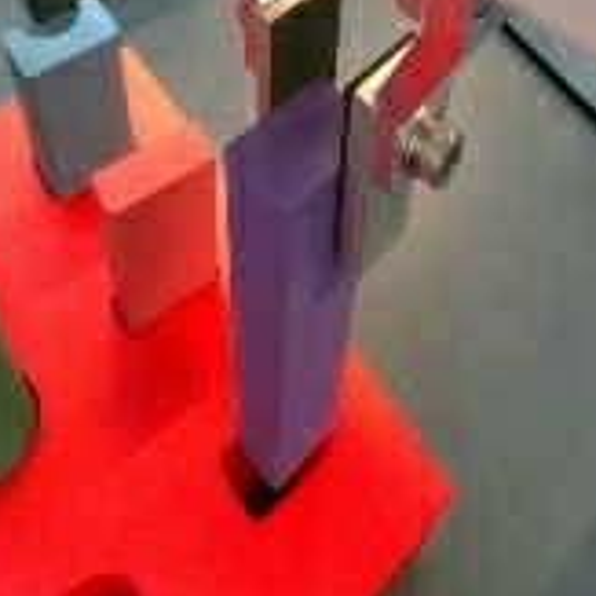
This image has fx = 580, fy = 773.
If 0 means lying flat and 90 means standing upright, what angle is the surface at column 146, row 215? 89 deg
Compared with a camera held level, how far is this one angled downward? 53 deg
